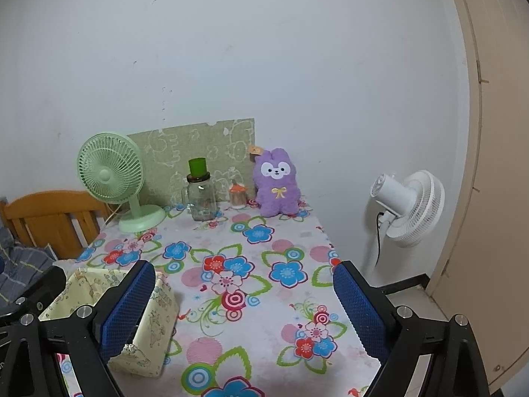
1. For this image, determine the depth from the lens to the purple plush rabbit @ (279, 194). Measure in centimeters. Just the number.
68.1
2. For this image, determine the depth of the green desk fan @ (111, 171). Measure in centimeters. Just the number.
54.8
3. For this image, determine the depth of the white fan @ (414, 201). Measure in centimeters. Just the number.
62.8
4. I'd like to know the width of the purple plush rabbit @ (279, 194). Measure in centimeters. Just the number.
12.3
